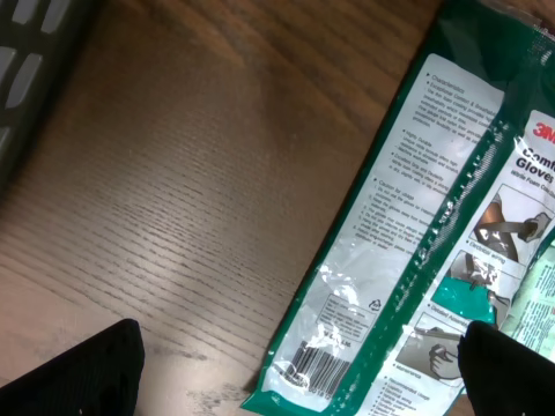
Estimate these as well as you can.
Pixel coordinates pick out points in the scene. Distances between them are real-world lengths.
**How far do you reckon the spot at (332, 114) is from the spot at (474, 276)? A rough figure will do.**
14 cm

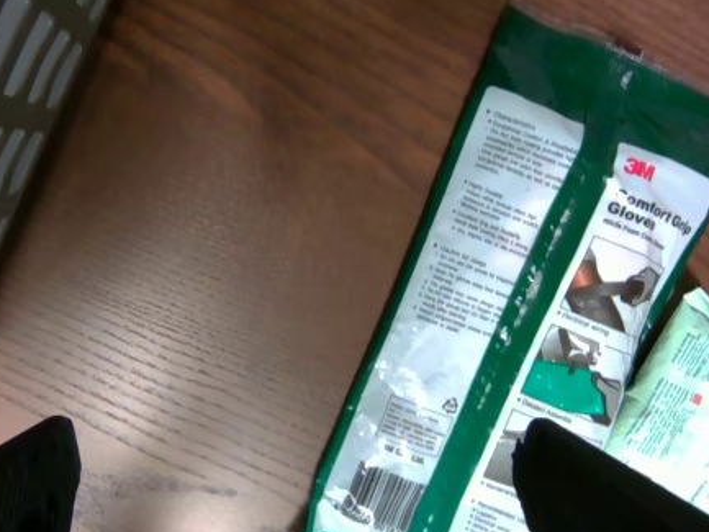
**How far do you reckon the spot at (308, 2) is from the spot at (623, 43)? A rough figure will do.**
16 cm

